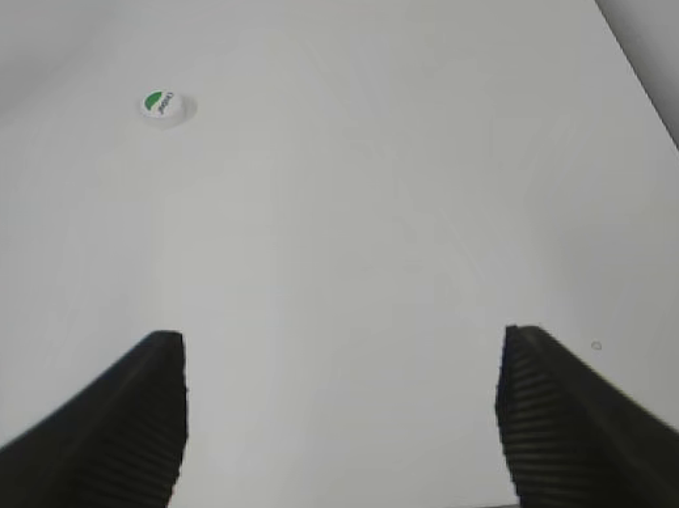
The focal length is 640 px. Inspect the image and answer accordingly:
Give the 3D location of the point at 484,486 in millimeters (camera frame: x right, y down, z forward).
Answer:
(68, 109, 304)

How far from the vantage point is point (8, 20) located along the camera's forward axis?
0.48m

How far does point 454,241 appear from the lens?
1.251 feet

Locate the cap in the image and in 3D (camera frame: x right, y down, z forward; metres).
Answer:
(163,106), at (-0.119, -0.100, 0.438)

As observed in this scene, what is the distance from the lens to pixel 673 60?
46.9cm

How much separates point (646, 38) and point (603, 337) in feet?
0.92

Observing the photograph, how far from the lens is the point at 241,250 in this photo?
37.5 cm

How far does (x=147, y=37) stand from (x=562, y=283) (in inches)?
13.38

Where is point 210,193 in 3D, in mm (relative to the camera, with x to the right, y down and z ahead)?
(-80, -38, 398)

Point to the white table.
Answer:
(389, 212)

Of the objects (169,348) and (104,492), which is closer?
(104,492)

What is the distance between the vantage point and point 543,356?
10.2 centimetres

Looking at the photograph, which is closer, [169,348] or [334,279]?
[169,348]

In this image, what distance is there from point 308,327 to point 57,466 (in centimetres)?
27.3

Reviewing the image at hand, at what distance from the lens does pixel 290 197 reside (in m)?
0.40

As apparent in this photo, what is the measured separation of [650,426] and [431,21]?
17.97 inches

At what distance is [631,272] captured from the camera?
14.50 inches

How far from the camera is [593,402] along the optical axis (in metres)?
0.09

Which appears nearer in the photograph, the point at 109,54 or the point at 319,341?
the point at 319,341
